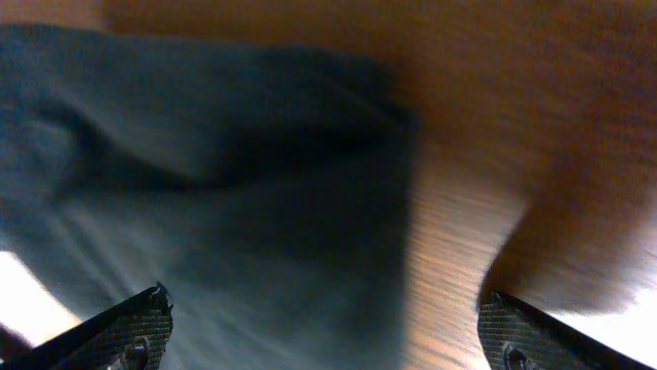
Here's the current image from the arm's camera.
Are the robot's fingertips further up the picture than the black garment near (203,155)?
No.

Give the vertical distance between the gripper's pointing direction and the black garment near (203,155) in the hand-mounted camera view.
According to the wrist camera, the black garment sits relative to the claw's center line at 3.1 centimetres up.

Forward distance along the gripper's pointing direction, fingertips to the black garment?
Along the gripper's pointing direction, the black garment lies ahead of the fingertips by 4.1 centimetres.

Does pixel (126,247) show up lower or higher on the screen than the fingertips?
Pixel (126,247) is higher in the shot.

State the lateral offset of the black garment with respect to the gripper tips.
Taken left-right from the claw, the black garment is located 4.4 centimetres left.

